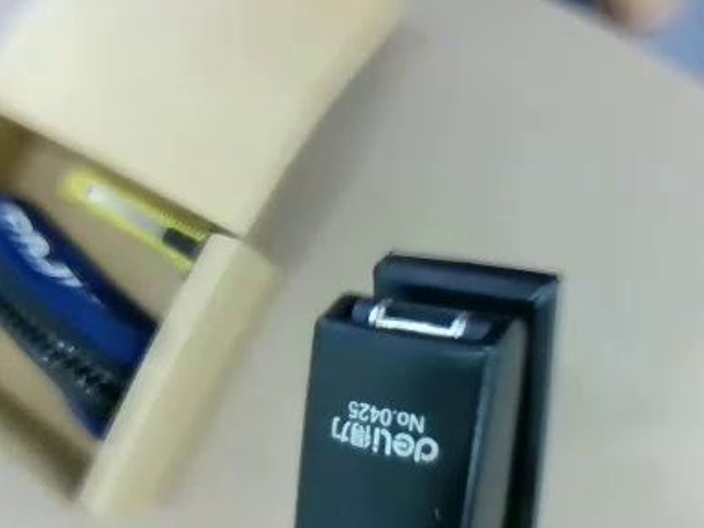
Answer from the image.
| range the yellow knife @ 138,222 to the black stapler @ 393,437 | 39.2 centimetres |
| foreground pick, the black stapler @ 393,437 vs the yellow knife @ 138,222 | The black stapler |
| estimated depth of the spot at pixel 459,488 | 10.4 centimetres |
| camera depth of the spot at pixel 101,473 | 33.8 centimetres |
